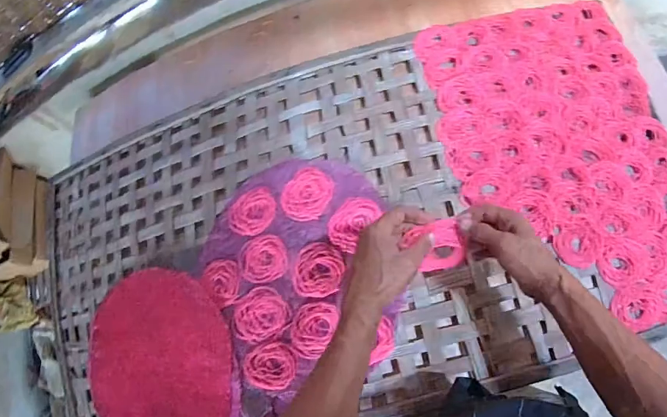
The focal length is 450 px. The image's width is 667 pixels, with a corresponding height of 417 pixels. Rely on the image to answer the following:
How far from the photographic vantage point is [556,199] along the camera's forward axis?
58.0 cm

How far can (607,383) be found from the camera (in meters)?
0.352

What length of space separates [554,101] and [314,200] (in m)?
0.398

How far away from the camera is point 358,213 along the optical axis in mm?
654

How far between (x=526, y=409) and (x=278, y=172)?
493 millimetres

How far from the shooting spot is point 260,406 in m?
0.615

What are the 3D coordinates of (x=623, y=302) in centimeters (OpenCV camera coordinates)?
(39.4, 12.7, 51.7)

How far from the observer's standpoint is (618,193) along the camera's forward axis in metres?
0.555

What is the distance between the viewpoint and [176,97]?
81.4 cm

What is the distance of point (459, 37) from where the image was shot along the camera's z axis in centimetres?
68.6

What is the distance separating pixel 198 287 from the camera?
693mm

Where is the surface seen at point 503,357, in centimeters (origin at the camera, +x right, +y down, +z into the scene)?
(22.2, 19.9, 54.8)

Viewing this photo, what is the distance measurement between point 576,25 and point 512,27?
113mm

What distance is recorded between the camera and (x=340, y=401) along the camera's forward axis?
1.338ft

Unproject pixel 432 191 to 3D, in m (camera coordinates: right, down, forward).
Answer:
(0.141, -0.025, 0.638)
